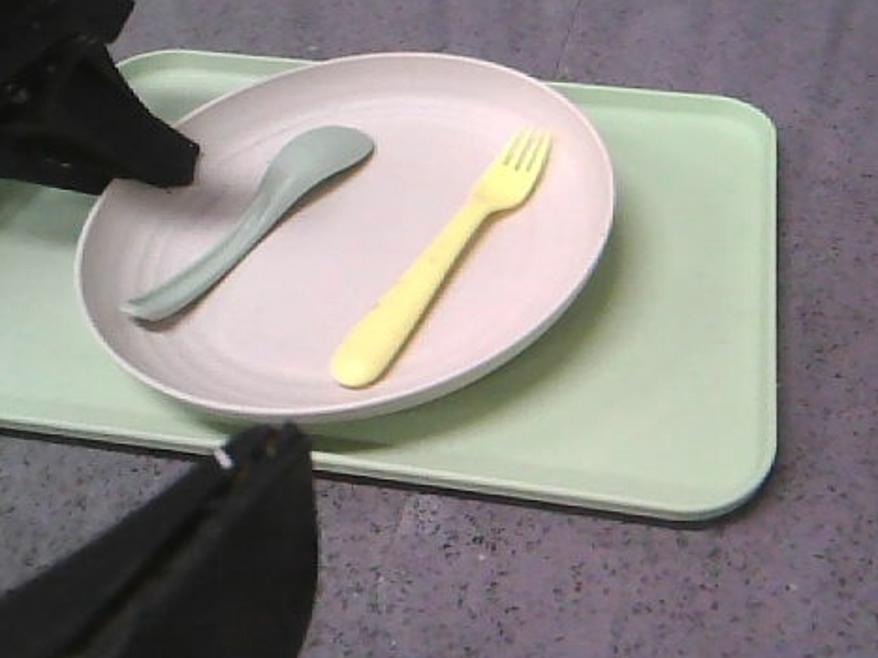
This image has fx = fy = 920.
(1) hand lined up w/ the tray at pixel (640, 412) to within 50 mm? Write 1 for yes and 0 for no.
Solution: 0
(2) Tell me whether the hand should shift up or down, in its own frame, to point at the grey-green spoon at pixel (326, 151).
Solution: Down
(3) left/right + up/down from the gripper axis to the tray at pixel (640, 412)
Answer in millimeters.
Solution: 20 mm right, 117 mm down
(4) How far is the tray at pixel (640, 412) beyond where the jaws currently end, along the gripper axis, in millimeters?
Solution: About 209 mm
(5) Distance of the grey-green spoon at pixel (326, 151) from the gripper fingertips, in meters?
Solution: About 0.391 m
